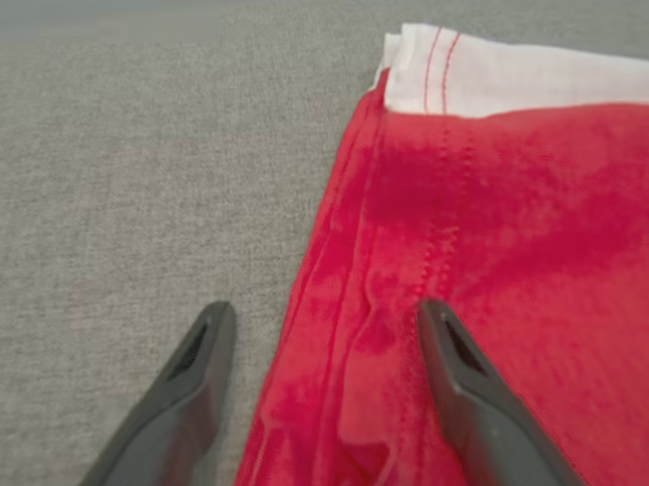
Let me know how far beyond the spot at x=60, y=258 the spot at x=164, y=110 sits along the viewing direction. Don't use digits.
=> Three centimetres
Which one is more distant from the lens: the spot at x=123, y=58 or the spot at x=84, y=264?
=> The spot at x=123, y=58
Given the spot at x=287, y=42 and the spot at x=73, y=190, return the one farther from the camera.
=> The spot at x=287, y=42
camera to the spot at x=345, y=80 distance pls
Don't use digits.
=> Fourteen centimetres
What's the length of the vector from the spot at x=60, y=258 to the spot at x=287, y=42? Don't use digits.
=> Ten centimetres
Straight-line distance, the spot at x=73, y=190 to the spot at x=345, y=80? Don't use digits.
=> Eight centimetres
